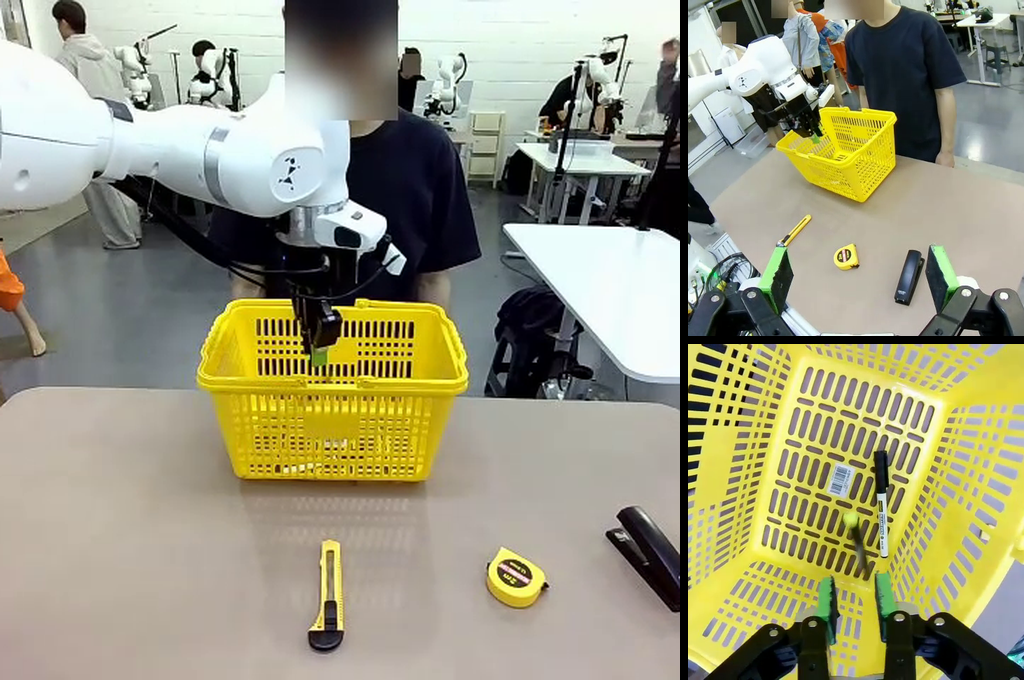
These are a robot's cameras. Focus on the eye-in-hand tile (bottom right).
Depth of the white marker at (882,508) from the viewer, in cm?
Around 30.3 cm
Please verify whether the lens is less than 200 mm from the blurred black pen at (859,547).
No
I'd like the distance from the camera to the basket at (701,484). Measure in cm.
Around 19.0 cm
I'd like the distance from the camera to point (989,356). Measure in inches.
Around 5.6 in
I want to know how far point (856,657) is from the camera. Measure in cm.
Around 24.7 cm
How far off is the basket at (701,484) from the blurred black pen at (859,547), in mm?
Around 210 mm
